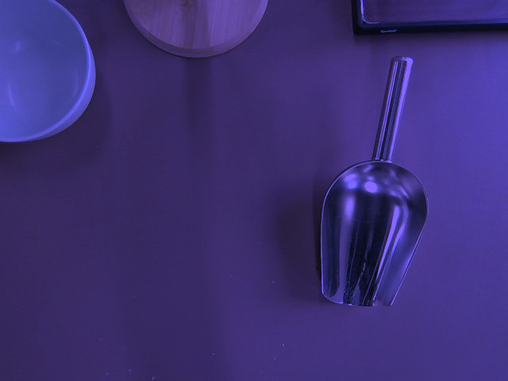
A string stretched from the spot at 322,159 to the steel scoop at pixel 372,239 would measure 9.3cm.
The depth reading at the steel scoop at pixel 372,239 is 35.1cm.
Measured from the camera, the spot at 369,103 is 37.6cm away.
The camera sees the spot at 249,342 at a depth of 36.7cm.
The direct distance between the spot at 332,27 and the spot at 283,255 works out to 23.9cm.
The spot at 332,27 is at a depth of 37.9cm.
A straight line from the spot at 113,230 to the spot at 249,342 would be 17.7cm long.
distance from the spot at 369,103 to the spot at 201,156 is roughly 18.1cm
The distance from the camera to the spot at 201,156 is 37.2cm.
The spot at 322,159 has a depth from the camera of 37.3cm.
